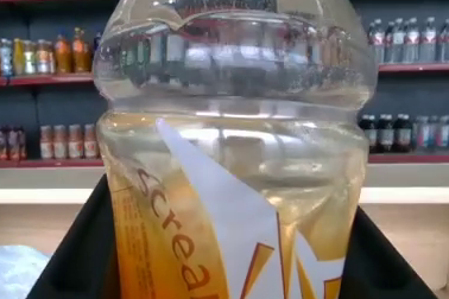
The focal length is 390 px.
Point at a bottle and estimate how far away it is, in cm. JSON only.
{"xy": [428, 50], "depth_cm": 166.5}
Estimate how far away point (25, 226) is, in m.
0.572
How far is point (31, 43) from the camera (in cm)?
166.9
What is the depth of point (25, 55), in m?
1.658
